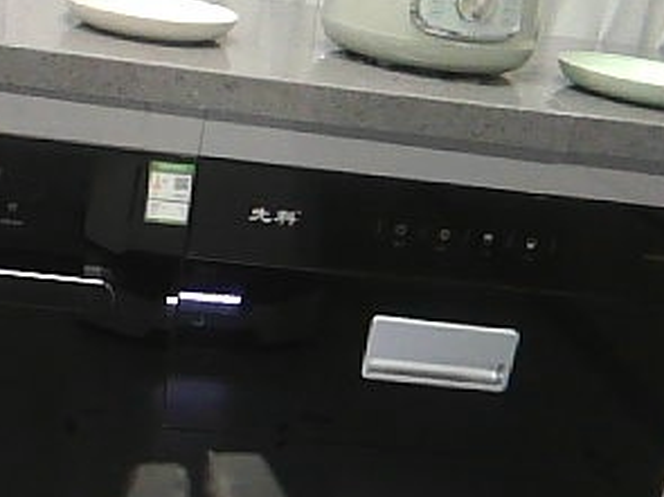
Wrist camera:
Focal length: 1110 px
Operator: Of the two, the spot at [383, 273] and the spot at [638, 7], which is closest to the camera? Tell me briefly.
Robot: The spot at [383, 273] is the nearer one.
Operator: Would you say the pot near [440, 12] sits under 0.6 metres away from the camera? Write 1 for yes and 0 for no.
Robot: 0
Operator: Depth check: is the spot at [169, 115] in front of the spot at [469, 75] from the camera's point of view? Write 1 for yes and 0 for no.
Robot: 1
